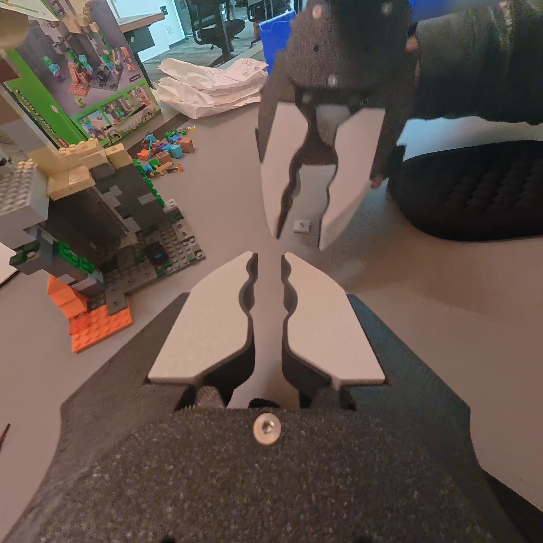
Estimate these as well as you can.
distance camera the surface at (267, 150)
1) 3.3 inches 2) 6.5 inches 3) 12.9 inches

2

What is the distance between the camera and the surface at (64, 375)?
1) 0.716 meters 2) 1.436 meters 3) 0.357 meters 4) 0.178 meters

4

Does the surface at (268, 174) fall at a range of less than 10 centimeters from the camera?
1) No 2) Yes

1

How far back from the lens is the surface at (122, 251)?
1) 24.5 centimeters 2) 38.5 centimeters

1

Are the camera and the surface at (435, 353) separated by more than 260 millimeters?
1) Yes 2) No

2

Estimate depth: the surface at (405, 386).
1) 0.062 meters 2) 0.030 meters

1

